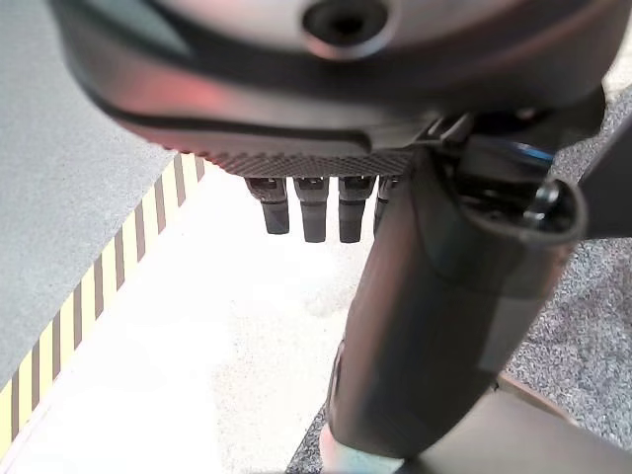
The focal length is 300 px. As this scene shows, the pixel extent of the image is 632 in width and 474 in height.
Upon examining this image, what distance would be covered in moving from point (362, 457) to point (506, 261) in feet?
0.272

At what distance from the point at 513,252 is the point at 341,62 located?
1.94 inches

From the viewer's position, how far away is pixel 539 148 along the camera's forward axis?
2.39 inches

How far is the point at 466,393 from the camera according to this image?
0.081 m

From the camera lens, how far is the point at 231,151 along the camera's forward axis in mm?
73

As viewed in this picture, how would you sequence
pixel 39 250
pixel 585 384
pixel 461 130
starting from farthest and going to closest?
pixel 39 250
pixel 585 384
pixel 461 130

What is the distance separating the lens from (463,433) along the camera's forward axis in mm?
114

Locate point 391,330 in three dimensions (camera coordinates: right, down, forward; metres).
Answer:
(0.017, 0.023, 0.086)

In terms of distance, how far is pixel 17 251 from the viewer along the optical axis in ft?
2.107

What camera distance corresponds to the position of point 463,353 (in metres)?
0.079

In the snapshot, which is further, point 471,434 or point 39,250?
point 39,250

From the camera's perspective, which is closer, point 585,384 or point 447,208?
point 447,208

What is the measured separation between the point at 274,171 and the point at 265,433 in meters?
0.528

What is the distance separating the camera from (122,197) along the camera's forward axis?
63.7cm

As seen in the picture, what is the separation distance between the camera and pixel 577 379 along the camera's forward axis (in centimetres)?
41.5

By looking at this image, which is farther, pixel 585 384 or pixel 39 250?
pixel 39 250

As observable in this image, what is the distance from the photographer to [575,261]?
446 mm

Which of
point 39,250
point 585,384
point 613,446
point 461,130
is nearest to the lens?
point 461,130

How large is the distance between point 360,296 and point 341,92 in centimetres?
6.3

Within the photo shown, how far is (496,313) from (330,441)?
0.078 metres

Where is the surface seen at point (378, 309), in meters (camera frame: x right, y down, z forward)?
(0.014, 0.018, 0.089)

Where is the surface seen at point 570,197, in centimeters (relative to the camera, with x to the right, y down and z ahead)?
(5.4, -1.2, 6.9)

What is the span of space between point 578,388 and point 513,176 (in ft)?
1.659
